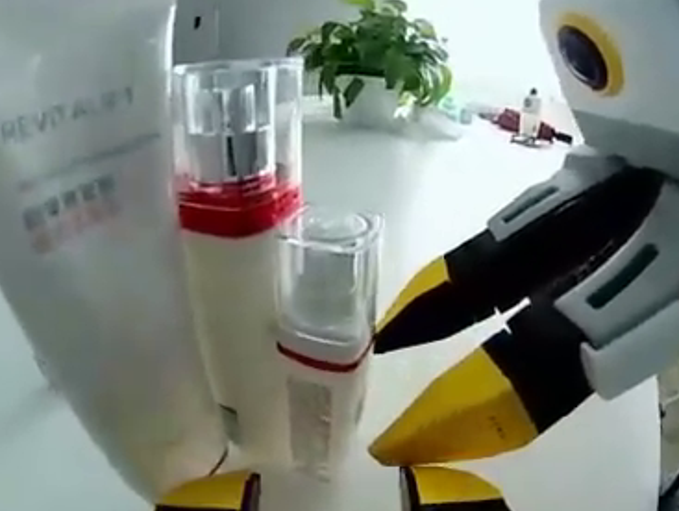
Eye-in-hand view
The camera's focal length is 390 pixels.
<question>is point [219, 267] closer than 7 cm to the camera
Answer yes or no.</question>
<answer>No</answer>
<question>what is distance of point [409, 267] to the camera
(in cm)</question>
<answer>32.9 cm</answer>
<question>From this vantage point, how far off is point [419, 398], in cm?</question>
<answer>10.4 cm</answer>
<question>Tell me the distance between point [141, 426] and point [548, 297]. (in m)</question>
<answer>0.120 m</answer>
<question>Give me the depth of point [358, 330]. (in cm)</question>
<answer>11.6 cm</answer>
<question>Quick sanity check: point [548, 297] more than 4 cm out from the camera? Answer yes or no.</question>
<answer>Yes</answer>
